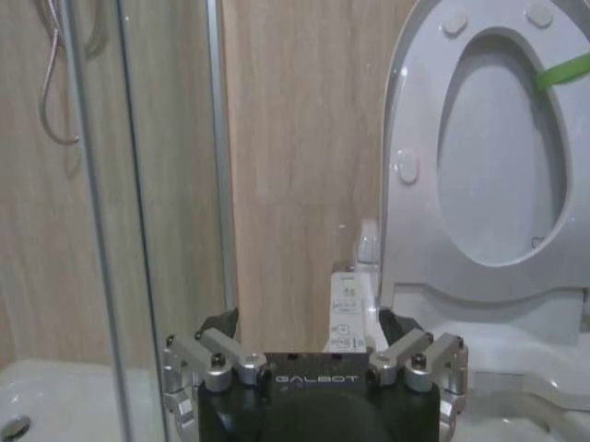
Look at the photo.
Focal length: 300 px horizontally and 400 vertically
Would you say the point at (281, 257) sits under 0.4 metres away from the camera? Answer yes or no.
No
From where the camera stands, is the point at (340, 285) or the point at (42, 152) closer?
The point at (340, 285)
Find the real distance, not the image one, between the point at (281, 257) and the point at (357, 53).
Around 0.509 metres
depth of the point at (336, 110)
Around 0.877 metres
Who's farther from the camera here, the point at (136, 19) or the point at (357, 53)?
The point at (357, 53)
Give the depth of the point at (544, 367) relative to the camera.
Around 0.532 metres
